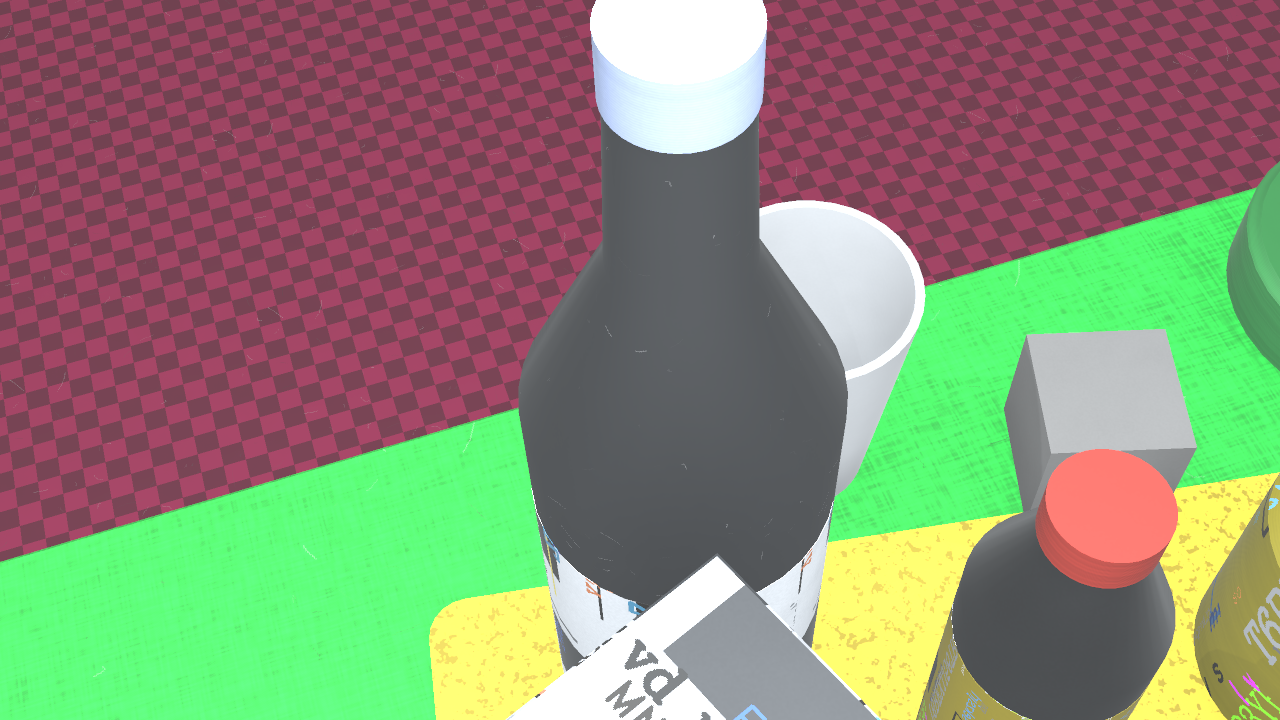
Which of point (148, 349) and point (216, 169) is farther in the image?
point (216, 169)

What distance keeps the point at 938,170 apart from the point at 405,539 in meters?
1.31

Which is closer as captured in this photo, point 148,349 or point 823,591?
point 823,591

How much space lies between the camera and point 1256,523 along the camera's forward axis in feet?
1.51

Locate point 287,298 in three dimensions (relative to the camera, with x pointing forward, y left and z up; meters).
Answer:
(1.686, 0.382, 0.067)

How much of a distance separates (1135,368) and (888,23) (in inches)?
56.63

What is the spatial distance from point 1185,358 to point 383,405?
1.12 metres

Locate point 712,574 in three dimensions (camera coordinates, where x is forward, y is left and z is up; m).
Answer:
(0.298, -0.014, -0.041)

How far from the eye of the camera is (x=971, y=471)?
1.841 feet

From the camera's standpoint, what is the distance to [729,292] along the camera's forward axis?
1.005 ft

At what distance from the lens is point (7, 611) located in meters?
0.54

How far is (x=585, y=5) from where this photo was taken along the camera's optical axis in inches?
75.91

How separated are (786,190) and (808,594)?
4.528 feet

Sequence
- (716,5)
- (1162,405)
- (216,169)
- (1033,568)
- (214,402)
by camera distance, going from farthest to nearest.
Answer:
(216,169) > (214,402) > (1162,405) > (1033,568) > (716,5)

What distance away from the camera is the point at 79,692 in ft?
1.72

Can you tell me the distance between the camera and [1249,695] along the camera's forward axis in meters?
0.48

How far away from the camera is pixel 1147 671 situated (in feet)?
1.27
